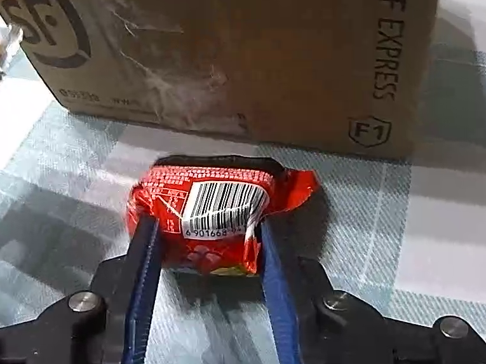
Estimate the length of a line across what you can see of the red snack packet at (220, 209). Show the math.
Physical size ≈ 4.0 cm
Edges: (216, 274), (224, 157)
Size in pixels = √((224 − 216)² + (274 − 157)²) = 117 px
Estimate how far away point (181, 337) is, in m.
0.13
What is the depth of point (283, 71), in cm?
13.3
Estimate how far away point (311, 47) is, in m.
0.12
